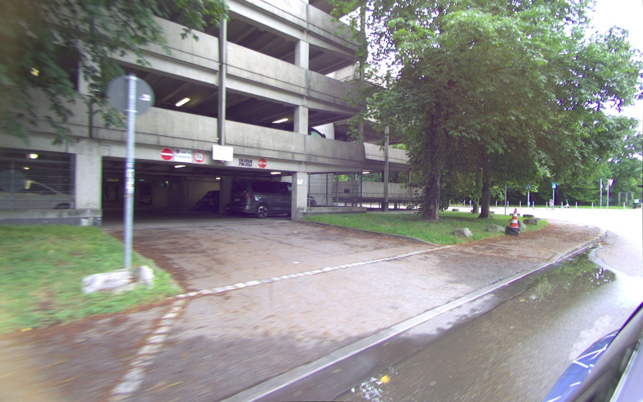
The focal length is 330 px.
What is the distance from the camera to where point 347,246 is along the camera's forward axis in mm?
8731

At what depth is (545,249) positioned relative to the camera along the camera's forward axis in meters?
9.57

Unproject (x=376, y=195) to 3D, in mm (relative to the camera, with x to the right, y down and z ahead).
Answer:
(4670, -157, 25992)

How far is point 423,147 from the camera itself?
59.4 feet

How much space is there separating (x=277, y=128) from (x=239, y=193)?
3.67 meters

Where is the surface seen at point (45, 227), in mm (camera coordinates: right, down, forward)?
(-6775, 730, 8283)

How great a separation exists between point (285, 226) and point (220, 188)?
31.4 feet

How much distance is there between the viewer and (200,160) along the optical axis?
1180cm

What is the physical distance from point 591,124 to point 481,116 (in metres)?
7.67

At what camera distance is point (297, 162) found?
1474 cm

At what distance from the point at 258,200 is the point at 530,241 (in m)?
11.4

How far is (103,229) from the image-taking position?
988cm

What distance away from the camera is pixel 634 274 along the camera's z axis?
22.8ft

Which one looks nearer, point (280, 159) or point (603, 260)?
point (603, 260)

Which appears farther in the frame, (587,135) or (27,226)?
(587,135)

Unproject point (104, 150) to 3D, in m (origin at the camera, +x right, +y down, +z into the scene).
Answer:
(-6.34, -1.34, 9.90)

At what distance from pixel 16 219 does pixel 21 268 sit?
5004mm

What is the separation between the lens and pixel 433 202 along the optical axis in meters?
14.8

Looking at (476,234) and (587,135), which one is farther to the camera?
(587,135)

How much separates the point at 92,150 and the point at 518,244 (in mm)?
12992

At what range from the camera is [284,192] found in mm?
17657

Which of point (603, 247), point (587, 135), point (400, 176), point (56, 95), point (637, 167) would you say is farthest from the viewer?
point (637, 167)

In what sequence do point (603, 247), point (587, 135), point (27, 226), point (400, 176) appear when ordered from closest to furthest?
point (27, 226) → point (603, 247) → point (587, 135) → point (400, 176)
